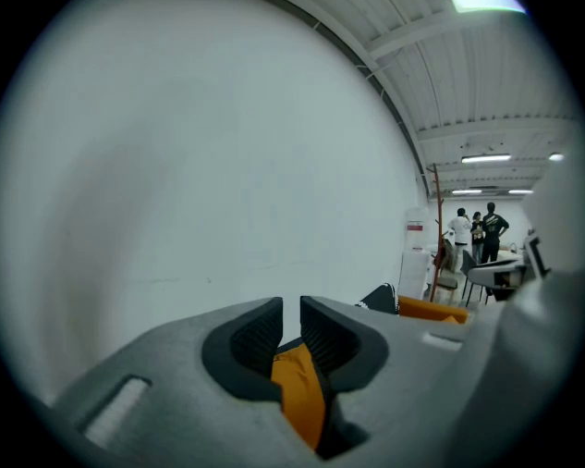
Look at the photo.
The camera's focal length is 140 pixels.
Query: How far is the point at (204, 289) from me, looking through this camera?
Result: approximately 28.5 cm
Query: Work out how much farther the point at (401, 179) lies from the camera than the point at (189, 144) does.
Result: approximately 99.2 cm
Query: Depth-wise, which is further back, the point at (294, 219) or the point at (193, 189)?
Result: the point at (294, 219)
